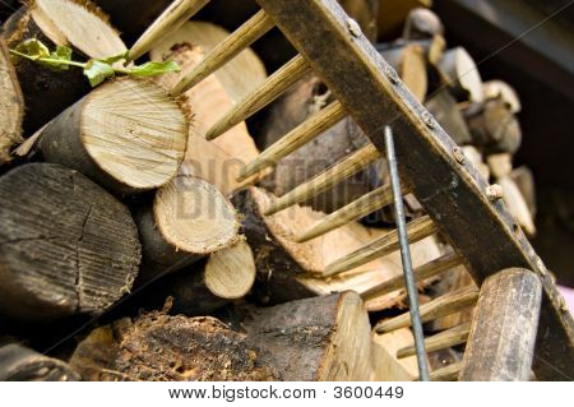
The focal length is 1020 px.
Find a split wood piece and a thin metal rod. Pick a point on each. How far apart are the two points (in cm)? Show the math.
Split wood piece: pixel (170, 352), depth: about 85.6 cm
Thin metal rod: pixel (406, 257), depth: about 87.5 cm
Offset in the image plane: about 21.6 cm
Depth offset = 87.5 - 85.6 = 1.9 cm
Straight-line distance = sqrt(offset in the image plane^2 + depth offset^2) = sqrt(21.6^2 + 1.9^2) = 21.7 cm
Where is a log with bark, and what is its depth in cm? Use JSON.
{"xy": [231, 351], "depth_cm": 88.6}
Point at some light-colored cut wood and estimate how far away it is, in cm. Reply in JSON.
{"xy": [120, 135], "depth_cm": 85.9}
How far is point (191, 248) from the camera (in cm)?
89.3
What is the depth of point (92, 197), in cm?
84.2
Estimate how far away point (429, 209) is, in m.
0.946
